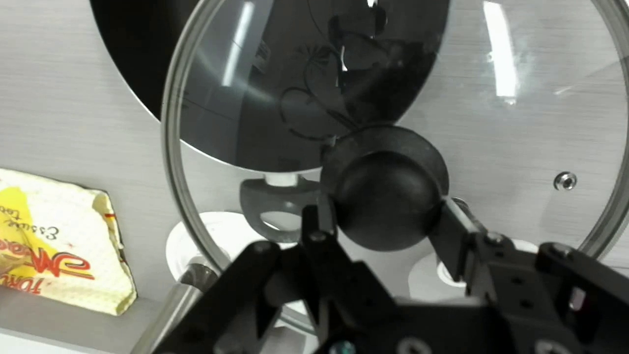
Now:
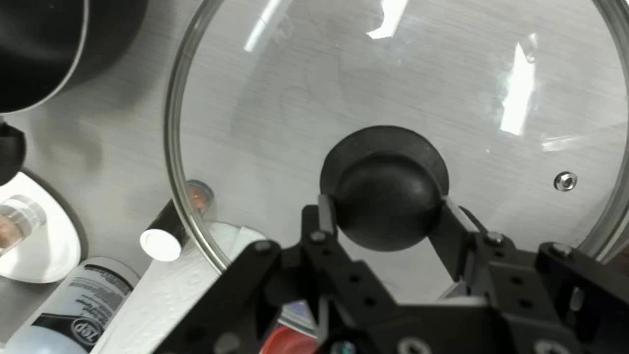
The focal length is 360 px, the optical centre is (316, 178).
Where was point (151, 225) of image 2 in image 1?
hidden
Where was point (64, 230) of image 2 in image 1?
hidden
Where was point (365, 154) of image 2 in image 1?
moved
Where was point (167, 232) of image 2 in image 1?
hidden
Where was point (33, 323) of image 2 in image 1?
out of view
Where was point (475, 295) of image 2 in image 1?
on the gripper
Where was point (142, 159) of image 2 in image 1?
hidden
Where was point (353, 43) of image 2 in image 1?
out of view
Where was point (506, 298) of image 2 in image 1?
on the gripper
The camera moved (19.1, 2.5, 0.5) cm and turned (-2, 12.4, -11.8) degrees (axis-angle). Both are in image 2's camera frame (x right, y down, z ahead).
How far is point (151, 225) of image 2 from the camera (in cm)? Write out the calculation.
Match in image 1: hidden, so can't triangulate
Estimated depth ≈ 34.6 cm
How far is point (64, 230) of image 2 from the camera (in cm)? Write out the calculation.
Match in image 1: hidden, so can't triangulate
Estimated depth ≈ 48.3 cm
